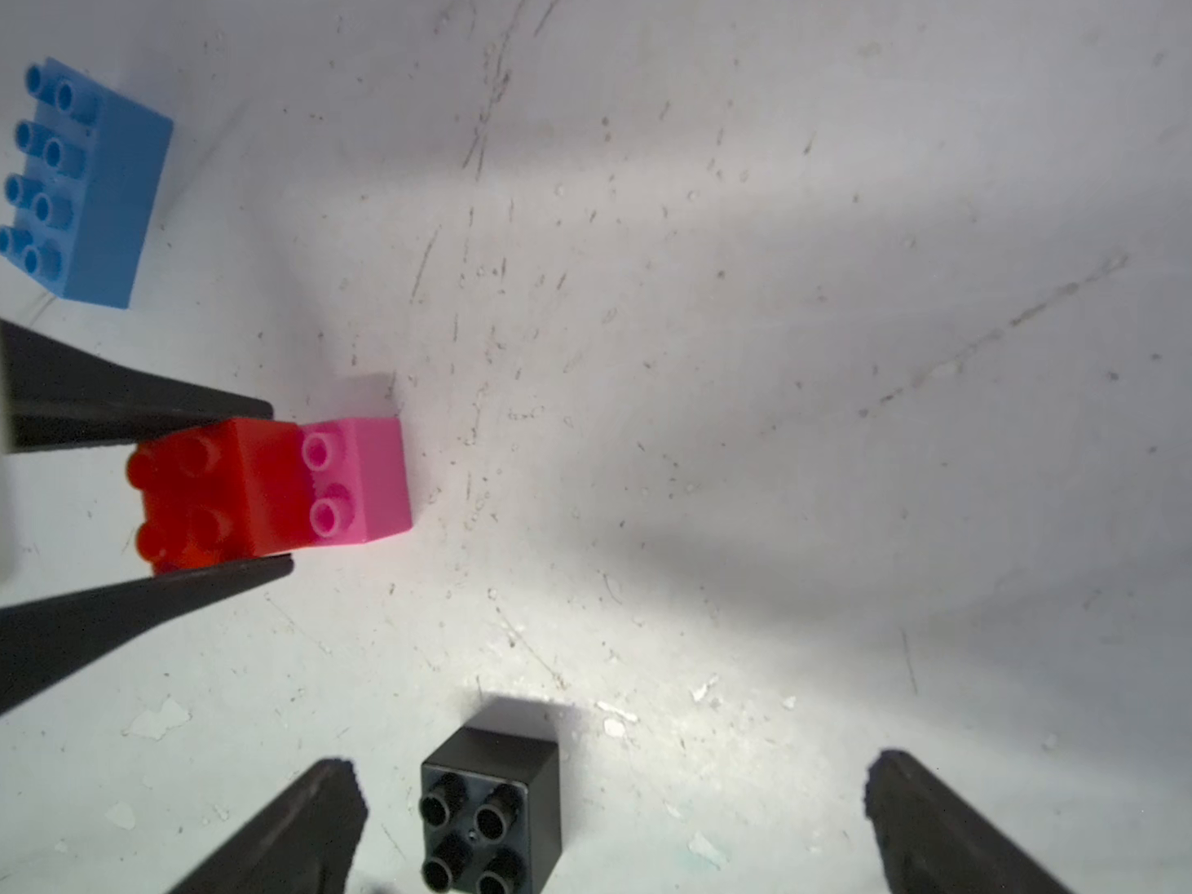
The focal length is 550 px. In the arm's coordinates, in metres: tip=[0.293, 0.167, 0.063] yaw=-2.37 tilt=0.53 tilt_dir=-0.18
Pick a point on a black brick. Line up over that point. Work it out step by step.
Black brick: pixel (493, 809)
Going straight down, the gripper lands at: (669, 676)
Offset right in the image ≈ -0.037 m
Offset up in the image ≈ -0.027 m
Image right, in the arm's axes = (cos(yaw), sin(yaw)) = (cos(-2.37), sin(-2.37)) = (-0.717, -0.697)
Image up, in the arm's axes = (-sin(yaw), cos(yaw)) = (0.697, -0.717)
Move = offset right * image right + offset up * image up = -0.037 * (-0.717, -0.697) + (-0.027) * (0.697, -0.717) = (0.008, 0.045) m
Goal = tip + move = (0.293, 0.167) + (0.008, 0.045) = (0.301, 0.212) m
Length of the move = sqrt(0.008^2 + 0.045^2) = 0.046 m
Lined up before moving (within 0.02 m)? 0.046 >= 0.02, so no
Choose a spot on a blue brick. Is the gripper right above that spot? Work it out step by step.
Blue brick: pixel (82, 182)
Going straight down, the gripper lands at: (669, 676)
Offset right in the image ≈ -0.182 m
Offset up in the image ≈ 0.131 m
Image right, in the arm's axes = (cos(yaw), sin(yaw)) = (cos(-2.37), sin(-2.37)) = (-0.717, -0.697)
Image up, in the arm's axes = (-sin(yaw), cos(yaw)) = (0.697, -0.717)
Move = offset right * image right + offset up * image up = -0.182 * (-0.717, -0.697) + 0.131 * (0.697, -0.717) = (0.222, 0.033) m
Goal = tip + move = (0.293, 0.167) + (0.222, 0.033) = (0.515, 0.200) m
Length of the move = sqrt(0.222^2 + 0.033^2) = 0.224 m
Lined up (within 0.02 m)? 0.224 >= 0.02, so no
